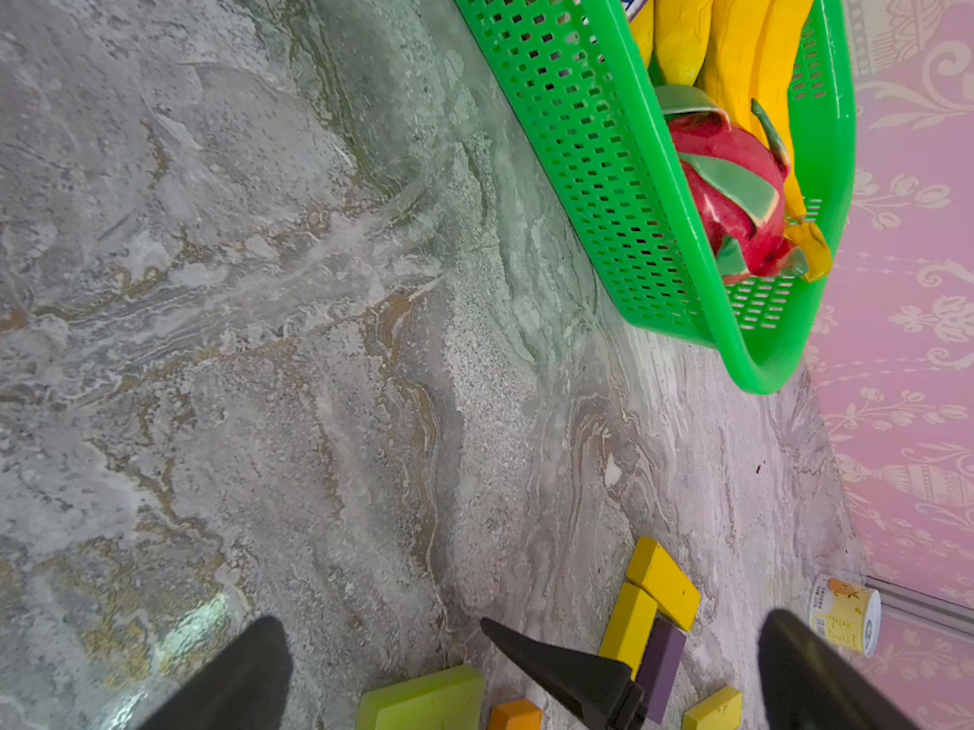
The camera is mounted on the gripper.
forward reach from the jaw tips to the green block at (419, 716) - 0.074 m.
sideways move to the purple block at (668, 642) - 0.107 m right.
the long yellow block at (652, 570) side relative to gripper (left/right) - Right.
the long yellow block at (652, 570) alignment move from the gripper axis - 0.090 m right, 0.212 m down.
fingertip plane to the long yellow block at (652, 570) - 0.197 m.
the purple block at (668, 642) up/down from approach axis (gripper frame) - 0.273 m down.
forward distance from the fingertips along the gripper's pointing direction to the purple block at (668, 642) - 0.189 m.
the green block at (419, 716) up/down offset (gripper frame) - 0.155 m down.
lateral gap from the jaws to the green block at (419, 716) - 0.046 m left.
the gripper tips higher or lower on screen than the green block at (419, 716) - Higher.
